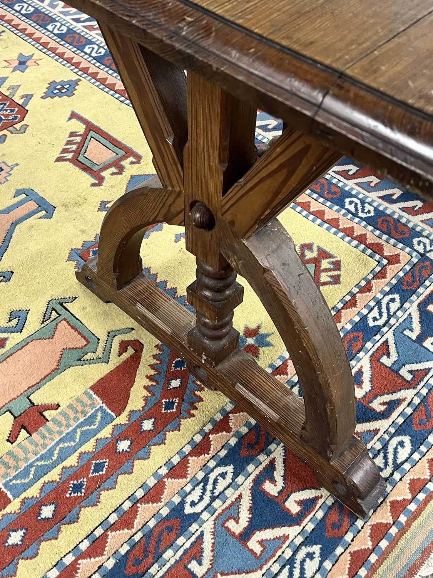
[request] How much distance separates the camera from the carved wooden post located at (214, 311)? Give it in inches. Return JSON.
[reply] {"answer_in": 63}
